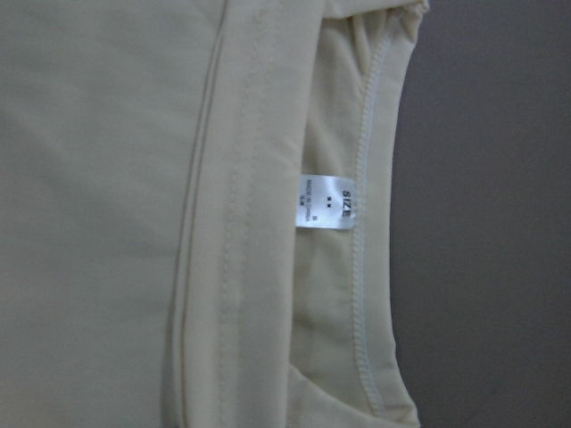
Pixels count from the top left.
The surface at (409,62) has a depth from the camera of 18 centimetres.
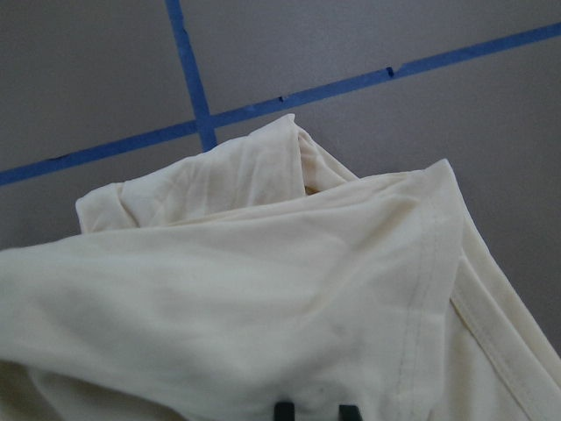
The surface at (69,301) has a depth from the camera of 18 centimetres.
